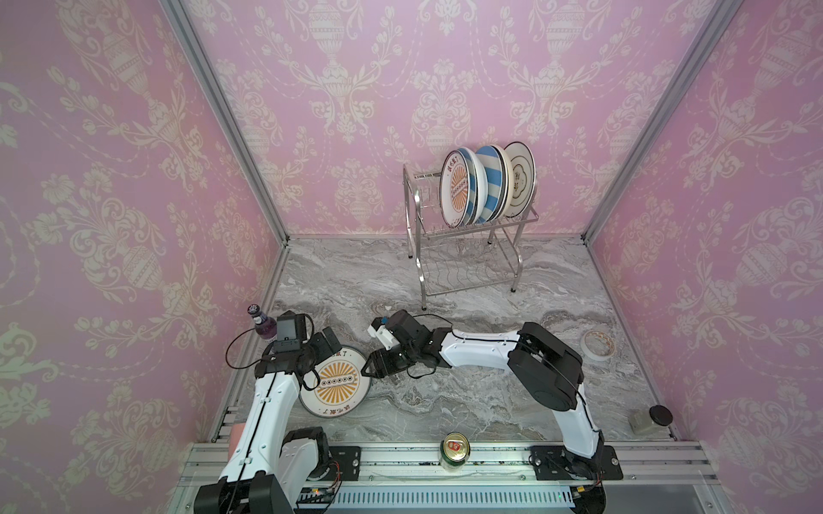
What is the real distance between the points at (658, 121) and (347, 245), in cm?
104.3
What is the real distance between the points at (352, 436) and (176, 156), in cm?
78.8
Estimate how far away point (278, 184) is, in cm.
109.4
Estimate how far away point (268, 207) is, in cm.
113.6
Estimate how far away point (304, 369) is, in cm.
61.0
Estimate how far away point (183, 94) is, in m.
0.758
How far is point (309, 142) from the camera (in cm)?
97.7
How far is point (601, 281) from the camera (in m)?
1.158
